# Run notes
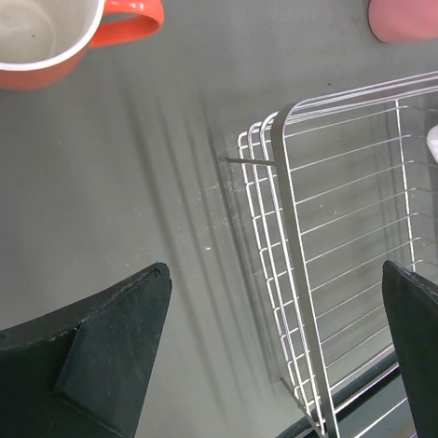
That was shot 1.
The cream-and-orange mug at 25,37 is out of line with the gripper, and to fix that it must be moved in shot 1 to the right.
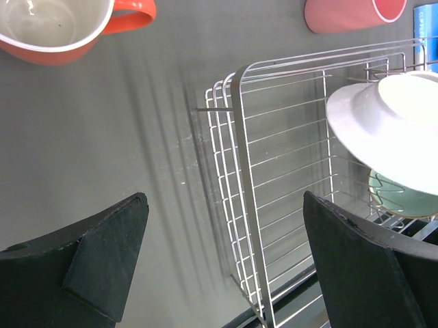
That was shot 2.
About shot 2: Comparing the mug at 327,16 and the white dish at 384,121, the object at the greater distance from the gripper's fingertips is the mug.
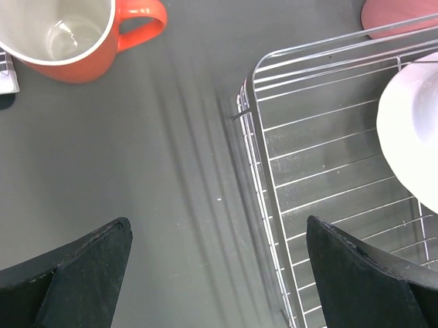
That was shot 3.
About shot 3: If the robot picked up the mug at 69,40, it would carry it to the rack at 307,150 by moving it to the right in the frame.
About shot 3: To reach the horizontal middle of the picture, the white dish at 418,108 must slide left.
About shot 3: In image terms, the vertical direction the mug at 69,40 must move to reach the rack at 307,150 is down.
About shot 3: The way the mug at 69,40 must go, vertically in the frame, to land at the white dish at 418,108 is down.
